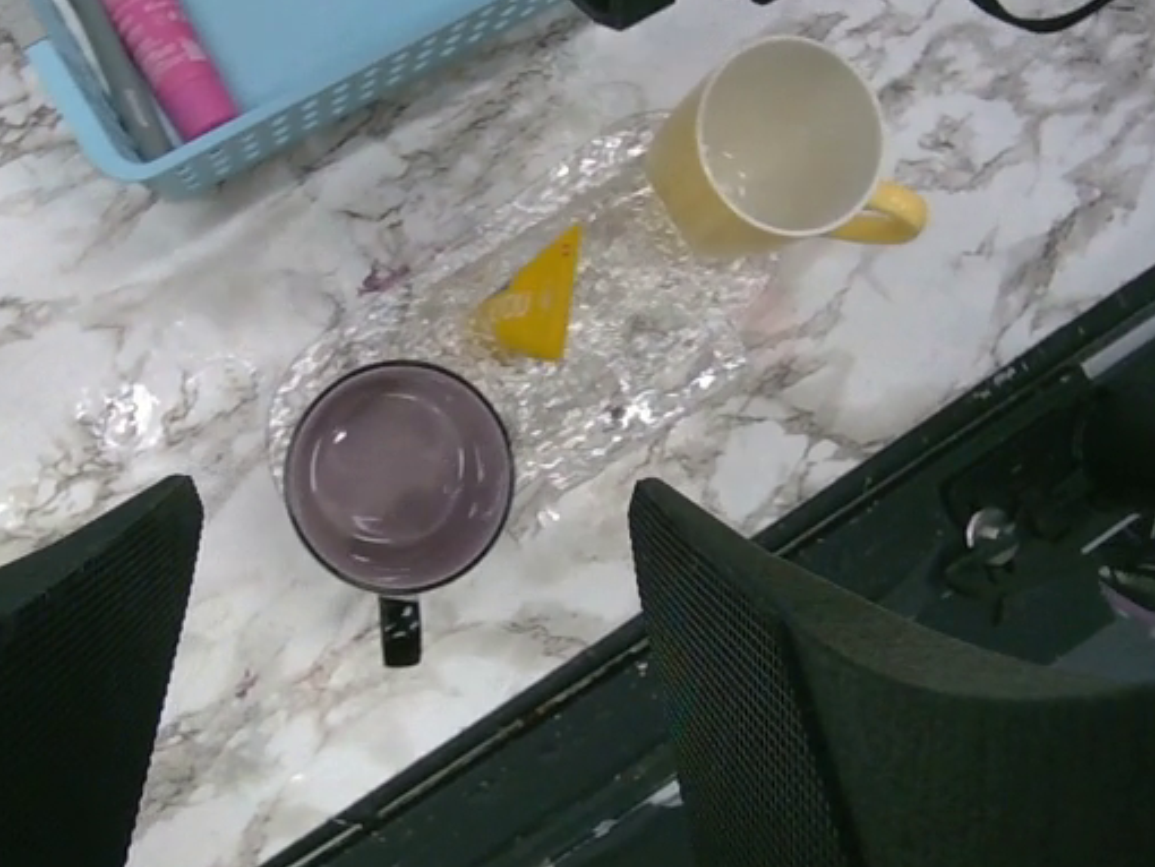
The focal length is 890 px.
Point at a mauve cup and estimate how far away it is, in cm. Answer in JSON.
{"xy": [397, 460], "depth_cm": 41.9}
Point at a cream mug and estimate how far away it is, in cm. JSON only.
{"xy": [766, 161], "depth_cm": 43.3}
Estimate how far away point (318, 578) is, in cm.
42.3
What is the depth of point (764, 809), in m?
0.09
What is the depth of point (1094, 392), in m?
0.48
